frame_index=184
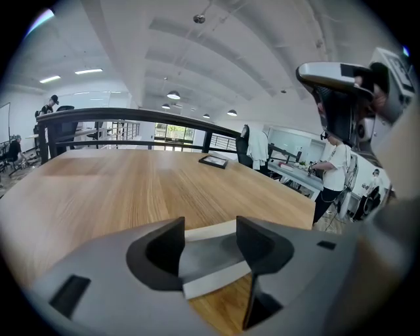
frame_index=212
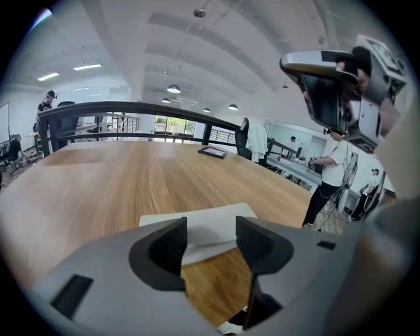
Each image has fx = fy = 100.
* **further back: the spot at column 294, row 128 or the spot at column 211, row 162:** The spot at column 294, row 128
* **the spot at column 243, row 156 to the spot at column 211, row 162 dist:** 0.6 m
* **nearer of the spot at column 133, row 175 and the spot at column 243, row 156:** The spot at column 133, row 175
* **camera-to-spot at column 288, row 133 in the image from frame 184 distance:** 4.8 m
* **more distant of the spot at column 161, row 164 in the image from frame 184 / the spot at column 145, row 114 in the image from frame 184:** The spot at column 145, row 114 in the image from frame 184
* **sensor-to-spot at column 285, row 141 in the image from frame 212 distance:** 4.9 m
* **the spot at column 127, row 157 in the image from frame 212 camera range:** 0.3 m
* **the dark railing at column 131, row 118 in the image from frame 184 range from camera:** 0.5 m
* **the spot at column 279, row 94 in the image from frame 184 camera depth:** 3.4 m
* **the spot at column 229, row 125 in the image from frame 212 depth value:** 1.0 m
